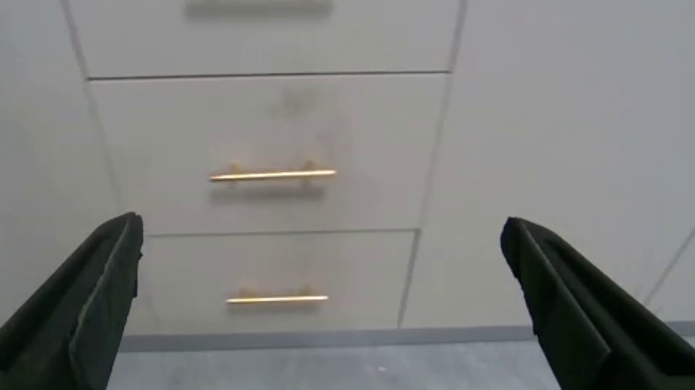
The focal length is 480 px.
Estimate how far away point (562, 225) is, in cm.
71.0
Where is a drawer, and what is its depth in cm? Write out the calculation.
Location: (164, 28)
Endpoints: (76, 28), (453, 28)
Span in pixels = 453 - 76 = 377 px
Real span ≈ 39.8 cm
Depth = focal length × real span / span in pixels = 480 × 39.8 / 377 = 50.7 cm
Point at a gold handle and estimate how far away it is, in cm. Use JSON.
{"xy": [310, 171], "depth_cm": 60.3}
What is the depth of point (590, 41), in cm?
53.1
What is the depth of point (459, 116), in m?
0.581
